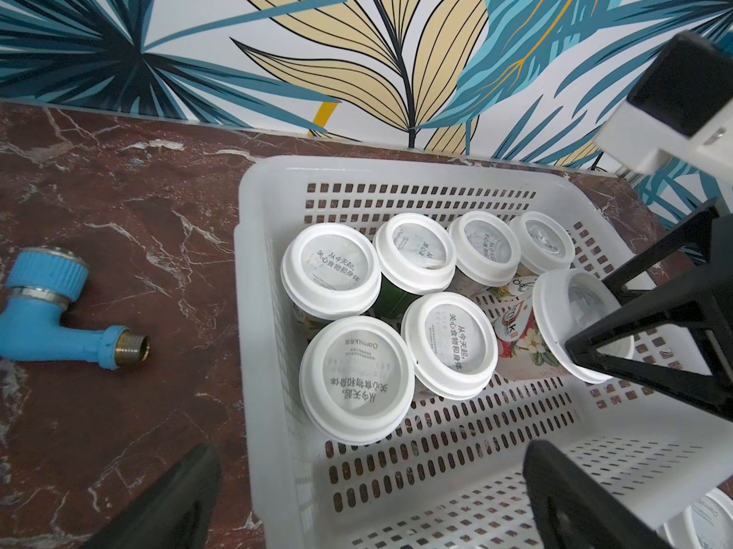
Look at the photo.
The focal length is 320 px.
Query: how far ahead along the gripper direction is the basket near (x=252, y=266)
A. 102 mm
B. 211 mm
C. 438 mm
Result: A.
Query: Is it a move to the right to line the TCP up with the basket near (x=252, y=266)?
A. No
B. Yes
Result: A.
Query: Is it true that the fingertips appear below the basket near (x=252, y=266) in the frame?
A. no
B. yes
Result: B.
